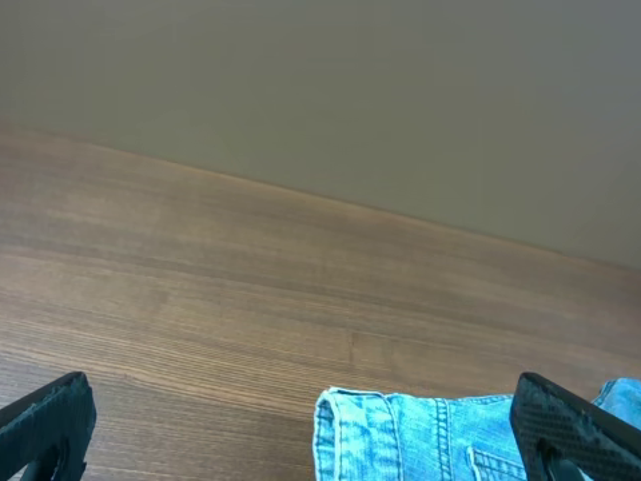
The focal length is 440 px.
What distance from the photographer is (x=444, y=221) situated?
631 mm

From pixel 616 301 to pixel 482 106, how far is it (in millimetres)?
313

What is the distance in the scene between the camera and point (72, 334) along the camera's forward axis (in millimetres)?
304

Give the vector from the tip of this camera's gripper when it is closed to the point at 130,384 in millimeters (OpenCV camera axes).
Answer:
(-122, 61, 187)

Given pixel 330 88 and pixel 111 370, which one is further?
pixel 330 88

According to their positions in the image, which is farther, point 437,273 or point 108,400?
point 437,273

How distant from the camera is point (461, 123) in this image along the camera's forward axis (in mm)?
553

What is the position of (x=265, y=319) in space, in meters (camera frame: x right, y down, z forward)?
(-0.048, 0.068, 0.372)

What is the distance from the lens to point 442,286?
49.7 cm

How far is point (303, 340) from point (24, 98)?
0.493m

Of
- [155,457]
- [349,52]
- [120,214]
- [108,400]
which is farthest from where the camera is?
[349,52]

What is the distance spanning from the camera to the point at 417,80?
1.725ft

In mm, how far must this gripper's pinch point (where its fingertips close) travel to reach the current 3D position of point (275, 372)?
241

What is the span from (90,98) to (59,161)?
95 millimetres

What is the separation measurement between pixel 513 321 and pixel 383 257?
0.156 meters

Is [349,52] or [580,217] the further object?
[580,217]

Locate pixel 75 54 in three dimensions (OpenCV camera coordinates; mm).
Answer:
(-300, -228, 518)

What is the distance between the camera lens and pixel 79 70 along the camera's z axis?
1.733 feet

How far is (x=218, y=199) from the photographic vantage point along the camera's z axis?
0.536m

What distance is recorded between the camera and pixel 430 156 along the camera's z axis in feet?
1.901

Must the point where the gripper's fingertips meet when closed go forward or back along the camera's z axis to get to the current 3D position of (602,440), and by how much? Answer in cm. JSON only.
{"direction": "back", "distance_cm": 2.7}

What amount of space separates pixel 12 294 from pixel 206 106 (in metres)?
0.326

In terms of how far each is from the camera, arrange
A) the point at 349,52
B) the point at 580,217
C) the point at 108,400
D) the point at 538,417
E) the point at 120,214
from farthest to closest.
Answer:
the point at 580,217 > the point at 349,52 > the point at 120,214 > the point at 108,400 > the point at 538,417

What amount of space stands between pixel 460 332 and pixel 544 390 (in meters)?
0.363

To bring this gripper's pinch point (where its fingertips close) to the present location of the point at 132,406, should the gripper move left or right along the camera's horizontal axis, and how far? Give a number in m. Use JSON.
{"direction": "left", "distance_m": 0.115}

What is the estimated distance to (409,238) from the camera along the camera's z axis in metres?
0.578

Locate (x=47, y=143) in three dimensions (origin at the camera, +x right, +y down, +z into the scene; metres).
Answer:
(-0.351, -0.125, 0.544)
